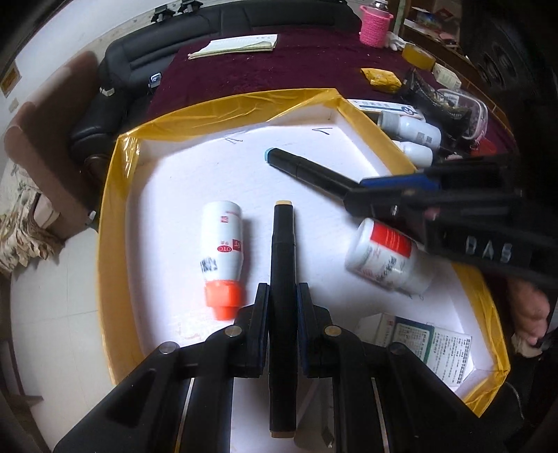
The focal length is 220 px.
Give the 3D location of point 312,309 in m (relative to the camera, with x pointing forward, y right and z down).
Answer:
(0.092, 0.015, 0.034)

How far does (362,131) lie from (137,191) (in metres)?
0.206

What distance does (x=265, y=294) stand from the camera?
0.107 metres

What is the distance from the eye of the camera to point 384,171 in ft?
0.530

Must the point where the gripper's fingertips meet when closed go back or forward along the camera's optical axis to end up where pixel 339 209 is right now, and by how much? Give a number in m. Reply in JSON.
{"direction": "forward", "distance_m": 0.023}

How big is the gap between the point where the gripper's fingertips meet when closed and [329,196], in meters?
0.080

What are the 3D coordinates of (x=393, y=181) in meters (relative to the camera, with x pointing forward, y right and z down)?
(0.108, 0.066, -0.031)

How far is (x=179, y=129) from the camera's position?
16.2cm

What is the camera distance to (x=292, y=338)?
9.9cm

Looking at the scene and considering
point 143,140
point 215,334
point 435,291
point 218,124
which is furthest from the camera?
point 218,124

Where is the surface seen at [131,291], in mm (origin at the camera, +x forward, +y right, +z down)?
(112, -97, 37)

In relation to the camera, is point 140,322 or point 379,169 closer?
point 140,322

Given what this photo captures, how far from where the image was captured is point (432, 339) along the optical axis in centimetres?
8.5

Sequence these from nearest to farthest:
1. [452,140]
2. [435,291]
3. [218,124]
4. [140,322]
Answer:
1. [140,322]
2. [435,291]
3. [218,124]
4. [452,140]

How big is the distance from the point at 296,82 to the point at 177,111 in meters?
0.197

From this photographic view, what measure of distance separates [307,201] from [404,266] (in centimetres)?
8.2

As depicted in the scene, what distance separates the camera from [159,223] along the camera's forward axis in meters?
0.142

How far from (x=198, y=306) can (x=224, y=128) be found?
6.17 inches

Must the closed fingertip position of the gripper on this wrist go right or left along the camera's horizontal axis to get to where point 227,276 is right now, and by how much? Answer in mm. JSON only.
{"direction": "left", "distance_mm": 28}

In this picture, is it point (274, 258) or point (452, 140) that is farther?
point (452, 140)

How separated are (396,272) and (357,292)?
30 mm

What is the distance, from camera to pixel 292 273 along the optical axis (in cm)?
11.8

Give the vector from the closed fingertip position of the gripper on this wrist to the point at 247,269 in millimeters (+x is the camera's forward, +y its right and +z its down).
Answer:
(1, -20, -13)

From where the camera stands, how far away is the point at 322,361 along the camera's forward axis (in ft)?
0.214

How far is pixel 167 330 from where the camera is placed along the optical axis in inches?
4.38

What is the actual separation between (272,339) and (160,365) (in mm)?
59

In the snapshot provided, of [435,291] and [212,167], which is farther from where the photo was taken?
[212,167]
